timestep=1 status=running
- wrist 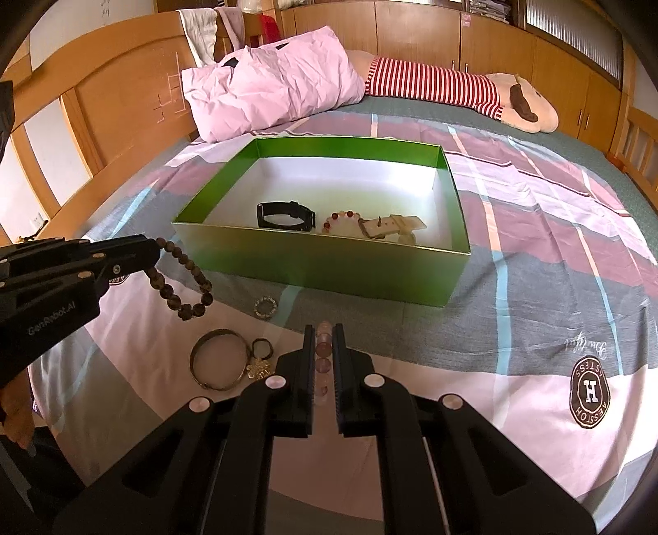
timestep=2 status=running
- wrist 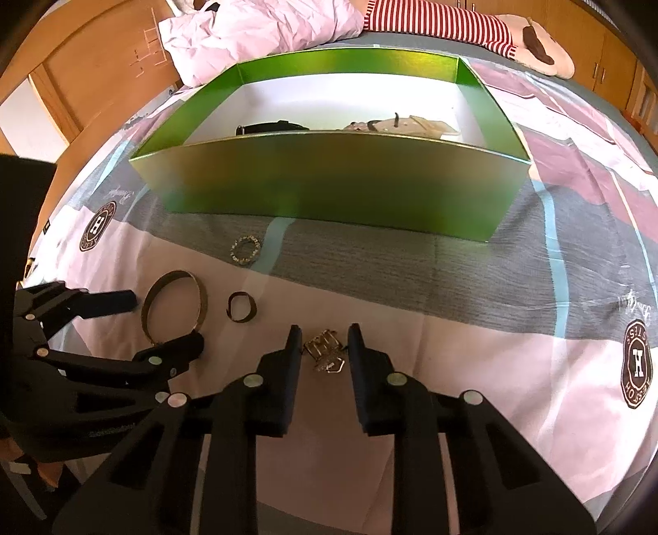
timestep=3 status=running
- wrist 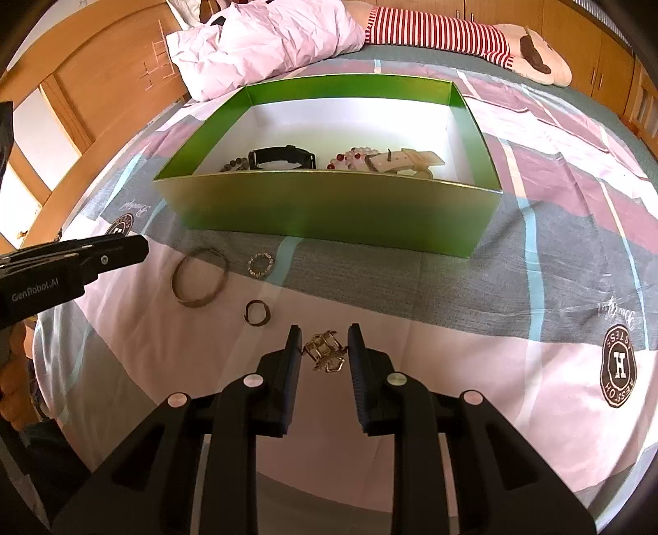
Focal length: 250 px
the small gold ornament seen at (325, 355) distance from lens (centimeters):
12
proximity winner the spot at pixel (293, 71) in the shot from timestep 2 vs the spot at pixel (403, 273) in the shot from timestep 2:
spot at pixel (403, 273) in the shot from timestep 2
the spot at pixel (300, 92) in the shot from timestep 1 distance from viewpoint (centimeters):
55
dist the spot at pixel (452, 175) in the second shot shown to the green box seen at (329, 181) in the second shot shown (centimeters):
7
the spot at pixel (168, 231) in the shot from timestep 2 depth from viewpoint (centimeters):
19
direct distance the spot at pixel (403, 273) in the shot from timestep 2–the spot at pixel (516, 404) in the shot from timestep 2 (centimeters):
11
